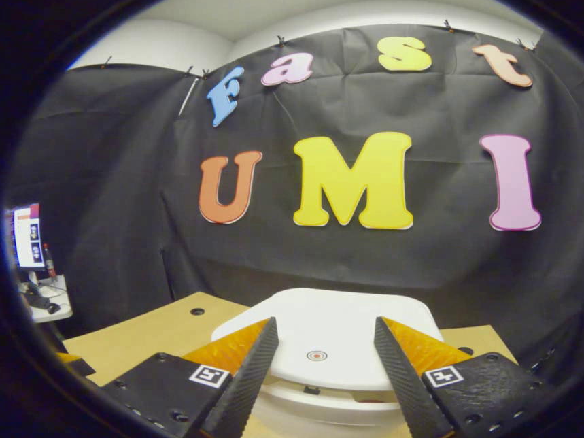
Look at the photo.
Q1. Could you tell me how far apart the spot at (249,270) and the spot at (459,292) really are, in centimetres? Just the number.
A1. 67.5

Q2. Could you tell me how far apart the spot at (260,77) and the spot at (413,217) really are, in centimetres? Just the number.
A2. 86.7

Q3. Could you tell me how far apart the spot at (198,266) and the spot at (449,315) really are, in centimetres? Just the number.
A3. 95.3

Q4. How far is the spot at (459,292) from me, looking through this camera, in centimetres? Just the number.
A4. 41.5

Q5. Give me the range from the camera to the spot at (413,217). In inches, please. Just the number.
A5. 19.2

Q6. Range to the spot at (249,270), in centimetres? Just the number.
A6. 73.2

